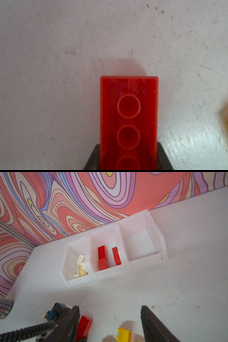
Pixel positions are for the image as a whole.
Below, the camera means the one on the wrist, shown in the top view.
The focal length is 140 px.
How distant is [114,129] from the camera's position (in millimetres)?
83

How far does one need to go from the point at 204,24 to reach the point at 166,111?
0.205 feet

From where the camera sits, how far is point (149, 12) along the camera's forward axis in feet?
0.311

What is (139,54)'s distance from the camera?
0.322ft

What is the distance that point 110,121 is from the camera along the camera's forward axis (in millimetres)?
83

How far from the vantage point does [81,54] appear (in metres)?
0.102

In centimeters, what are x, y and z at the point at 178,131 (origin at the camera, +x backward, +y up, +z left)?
(-10.0, -3.0, -4.6)

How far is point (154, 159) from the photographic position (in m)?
0.080

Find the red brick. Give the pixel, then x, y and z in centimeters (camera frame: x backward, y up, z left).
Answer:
(128, 137), at (-8.2, -2.7, -0.9)

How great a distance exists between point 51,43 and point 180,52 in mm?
92

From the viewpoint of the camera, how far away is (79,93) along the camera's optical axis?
105 mm

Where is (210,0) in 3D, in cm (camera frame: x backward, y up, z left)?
(-9.0, 5.5, -6.6)

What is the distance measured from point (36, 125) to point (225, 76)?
0.451 feet

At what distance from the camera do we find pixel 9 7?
0.104 m
